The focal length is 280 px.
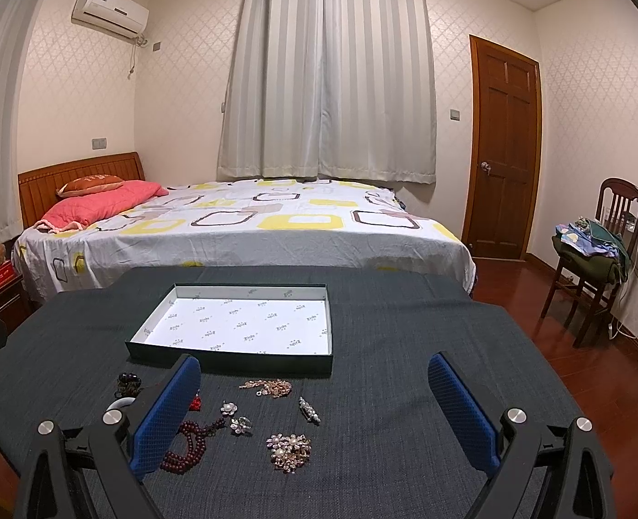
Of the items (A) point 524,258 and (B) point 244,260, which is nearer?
(B) point 244,260

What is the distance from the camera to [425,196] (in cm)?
210.6

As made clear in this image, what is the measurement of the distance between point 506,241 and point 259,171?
7.448ft

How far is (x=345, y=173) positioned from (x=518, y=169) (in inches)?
62.73

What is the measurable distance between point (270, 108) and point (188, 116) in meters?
0.73

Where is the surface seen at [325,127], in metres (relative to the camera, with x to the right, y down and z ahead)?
(0.053, -0.972, 1.912)

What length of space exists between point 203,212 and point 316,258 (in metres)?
0.61

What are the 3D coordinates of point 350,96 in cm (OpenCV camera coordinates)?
(23.2, -118.8, 179.1)

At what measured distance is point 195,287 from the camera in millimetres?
540

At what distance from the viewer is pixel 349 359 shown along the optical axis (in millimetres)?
393

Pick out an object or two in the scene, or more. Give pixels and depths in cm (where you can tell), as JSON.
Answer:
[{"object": "pearl flower brooch", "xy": [289, 451], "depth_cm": 24.2}, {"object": "rose-gold chain", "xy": [270, 387]}, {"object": "door", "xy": [504, 154], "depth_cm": 191.6}, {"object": "empty shallow box", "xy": [237, 291], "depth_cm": 54.3}, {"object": "silver clip", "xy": [309, 410], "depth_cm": 29.4}]

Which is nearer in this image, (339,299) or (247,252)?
(339,299)

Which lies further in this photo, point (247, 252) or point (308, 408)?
point (247, 252)

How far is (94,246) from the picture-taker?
31.24 inches

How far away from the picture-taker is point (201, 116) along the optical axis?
1929 millimetres

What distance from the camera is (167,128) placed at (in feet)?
6.40

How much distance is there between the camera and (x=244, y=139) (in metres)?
1.94

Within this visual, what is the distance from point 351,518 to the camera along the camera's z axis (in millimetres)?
172
